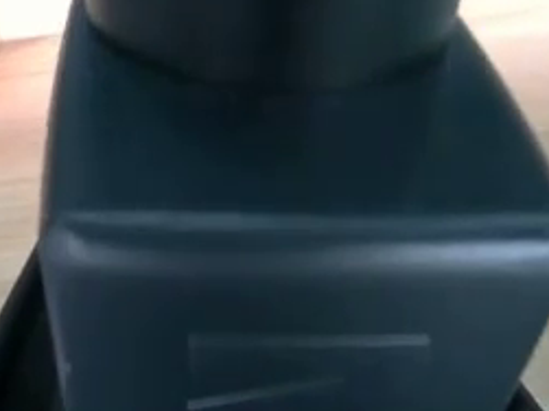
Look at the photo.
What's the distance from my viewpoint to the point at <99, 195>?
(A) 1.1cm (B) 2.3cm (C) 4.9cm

(C) 4.9cm

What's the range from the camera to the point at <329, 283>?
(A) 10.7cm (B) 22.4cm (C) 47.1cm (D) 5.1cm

(D) 5.1cm

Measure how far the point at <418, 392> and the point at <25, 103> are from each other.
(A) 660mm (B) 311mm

(B) 311mm

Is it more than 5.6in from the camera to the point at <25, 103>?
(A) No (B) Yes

(B) Yes

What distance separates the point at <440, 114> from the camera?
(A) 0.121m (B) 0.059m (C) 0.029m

(B) 0.059m

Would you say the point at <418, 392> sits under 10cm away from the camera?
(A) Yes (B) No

(A) Yes

